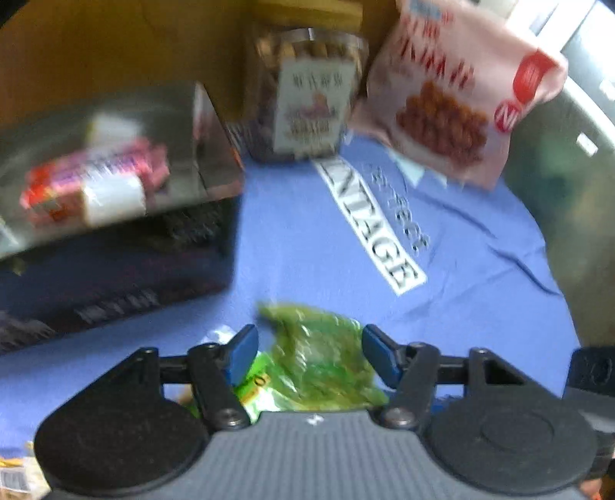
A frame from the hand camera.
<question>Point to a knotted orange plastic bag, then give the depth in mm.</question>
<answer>The camera can't see the knotted orange plastic bag from here.</answer>
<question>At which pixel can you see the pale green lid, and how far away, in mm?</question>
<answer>I'd need a view that shows the pale green lid, and this one doesn't.</answer>
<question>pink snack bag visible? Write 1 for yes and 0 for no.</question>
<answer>1</answer>
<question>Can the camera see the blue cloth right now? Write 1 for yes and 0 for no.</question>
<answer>1</answer>
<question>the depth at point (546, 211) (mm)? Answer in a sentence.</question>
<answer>Point (546, 211) lies at roughly 379 mm from the camera.</answer>
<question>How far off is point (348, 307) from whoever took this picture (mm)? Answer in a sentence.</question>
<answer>Point (348, 307) has a depth from the camera of 185 mm.</answer>
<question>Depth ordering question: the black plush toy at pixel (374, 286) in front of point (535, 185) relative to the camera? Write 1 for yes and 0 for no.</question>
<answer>I can't find the black plush toy in this picture.</answer>
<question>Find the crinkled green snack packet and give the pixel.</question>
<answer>(319, 362)</answer>
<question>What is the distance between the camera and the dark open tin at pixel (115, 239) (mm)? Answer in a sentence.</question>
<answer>Seen from the camera, the dark open tin at pixel (115, 239) lies at a depth of 84 mm.</answer>
